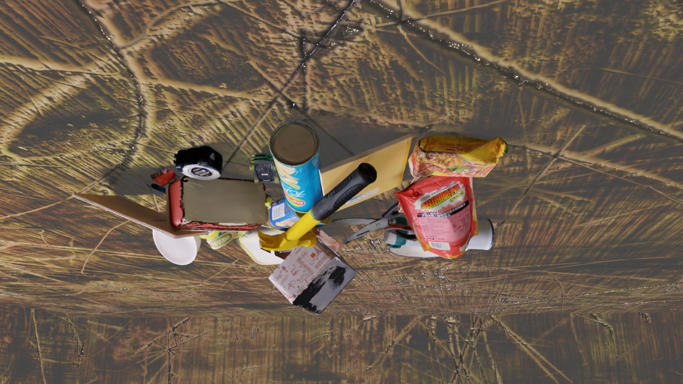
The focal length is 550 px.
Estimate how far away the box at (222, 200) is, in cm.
94.6
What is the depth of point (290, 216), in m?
1.054
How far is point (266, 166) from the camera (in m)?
0.857
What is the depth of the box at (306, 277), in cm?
114.4
